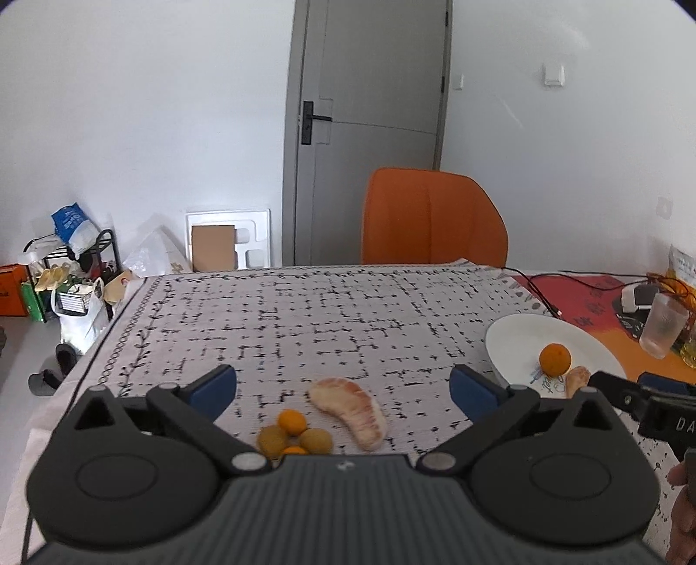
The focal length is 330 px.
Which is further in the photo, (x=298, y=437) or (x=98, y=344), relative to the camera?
(x=98, y=344)

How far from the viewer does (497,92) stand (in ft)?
3.790

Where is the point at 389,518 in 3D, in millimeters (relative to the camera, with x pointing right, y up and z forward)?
(7, -38, 44)

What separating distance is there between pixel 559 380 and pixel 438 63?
6.033 ft

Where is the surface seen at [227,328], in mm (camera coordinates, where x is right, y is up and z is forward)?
(-152, -48, 394)

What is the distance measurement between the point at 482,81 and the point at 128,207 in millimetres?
1989

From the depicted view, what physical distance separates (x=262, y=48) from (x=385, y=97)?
0.715 meters

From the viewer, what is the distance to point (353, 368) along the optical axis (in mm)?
346

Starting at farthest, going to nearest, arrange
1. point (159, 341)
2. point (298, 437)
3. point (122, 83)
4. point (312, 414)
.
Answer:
point (122, 83) > point (159, 341) > point (312, 414) > point (298, 437)

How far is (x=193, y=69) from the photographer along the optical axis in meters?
1.236

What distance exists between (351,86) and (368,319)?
4.958ft

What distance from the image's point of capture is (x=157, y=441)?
5.8 cm

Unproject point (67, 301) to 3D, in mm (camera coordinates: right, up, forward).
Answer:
(-1411, -56, 1186)

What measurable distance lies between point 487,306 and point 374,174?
47.8cm

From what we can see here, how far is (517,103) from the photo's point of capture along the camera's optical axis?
1054mm

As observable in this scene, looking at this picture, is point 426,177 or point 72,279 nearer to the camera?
point 426,177

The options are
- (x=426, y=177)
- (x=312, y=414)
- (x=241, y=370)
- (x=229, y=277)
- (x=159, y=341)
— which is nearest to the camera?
(x=312, y=414)

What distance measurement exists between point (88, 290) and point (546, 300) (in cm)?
178.8

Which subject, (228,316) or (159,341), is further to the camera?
(228,316)

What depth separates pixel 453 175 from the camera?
3.004 feet

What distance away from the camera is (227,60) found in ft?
4.123

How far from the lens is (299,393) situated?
30.7 centimetres

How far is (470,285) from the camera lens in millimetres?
553
